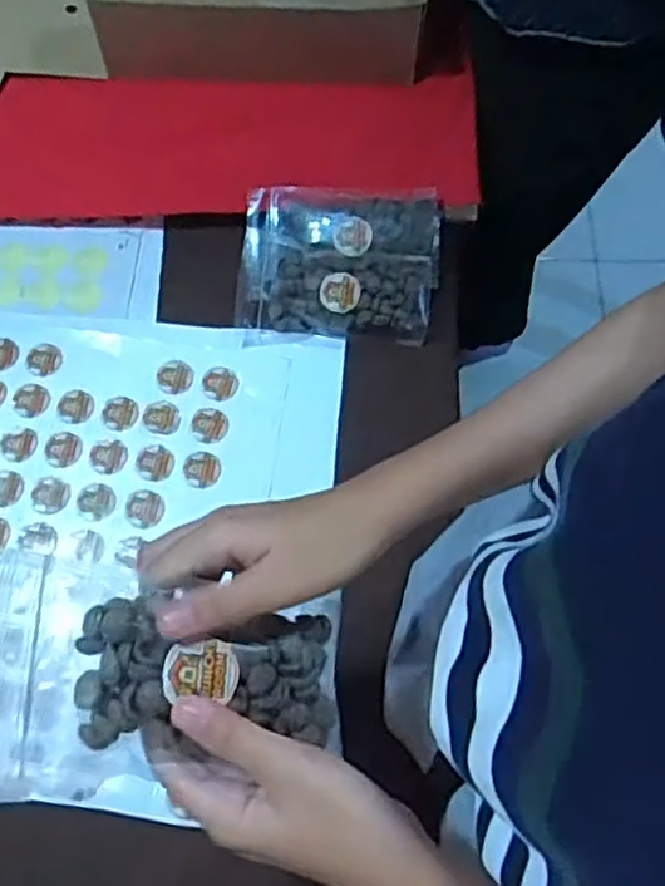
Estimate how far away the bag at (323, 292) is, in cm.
70.0
